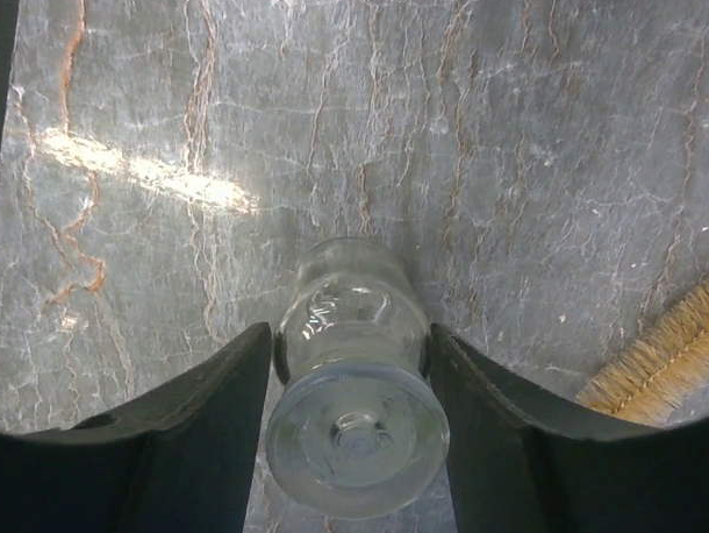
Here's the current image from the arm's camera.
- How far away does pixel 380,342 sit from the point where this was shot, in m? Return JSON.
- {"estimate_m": 0.105}
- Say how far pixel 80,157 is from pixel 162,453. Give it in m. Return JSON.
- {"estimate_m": 0.132}
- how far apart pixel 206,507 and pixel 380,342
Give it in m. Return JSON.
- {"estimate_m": 0.049}
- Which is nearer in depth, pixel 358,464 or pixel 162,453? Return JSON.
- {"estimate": "pixel 162,453"}
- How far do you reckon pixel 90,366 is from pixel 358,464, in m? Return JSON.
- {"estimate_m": 0.142}
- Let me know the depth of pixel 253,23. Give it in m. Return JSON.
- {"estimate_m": 0.146}
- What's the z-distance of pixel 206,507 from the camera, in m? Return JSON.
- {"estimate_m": 0.083}
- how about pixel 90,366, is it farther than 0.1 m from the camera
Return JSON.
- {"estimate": true}
